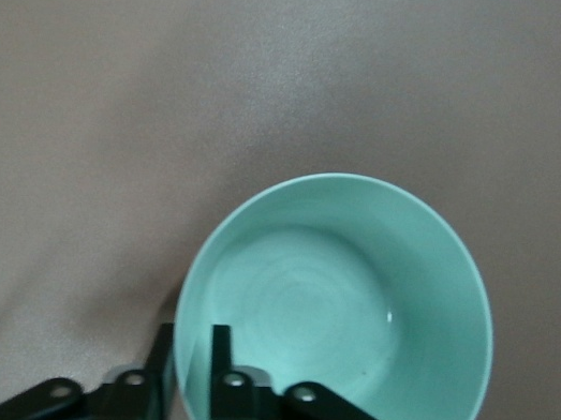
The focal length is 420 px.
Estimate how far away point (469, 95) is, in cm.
21.1
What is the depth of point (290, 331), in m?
0.188
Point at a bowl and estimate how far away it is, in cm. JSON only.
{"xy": [344, 287], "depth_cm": 19.0}
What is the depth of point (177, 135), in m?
0.194
